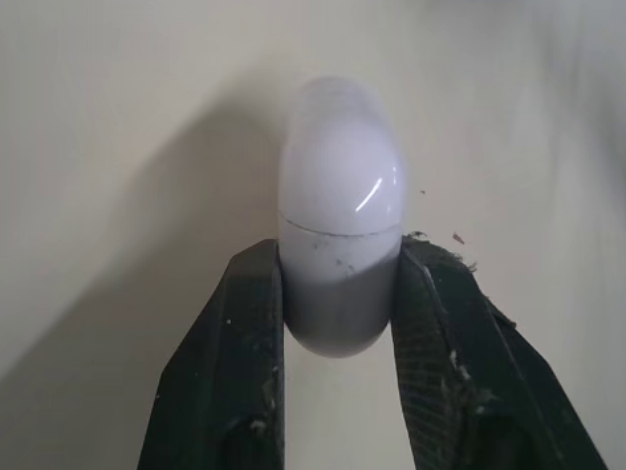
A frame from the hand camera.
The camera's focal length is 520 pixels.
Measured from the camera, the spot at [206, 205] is 11.2 cm away.
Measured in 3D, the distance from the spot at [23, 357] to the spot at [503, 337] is 7.3 cm.
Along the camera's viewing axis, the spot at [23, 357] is 8.3 cm out.
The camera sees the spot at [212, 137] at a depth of 11.6 cm.
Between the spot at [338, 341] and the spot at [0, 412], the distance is 5.4 cm.
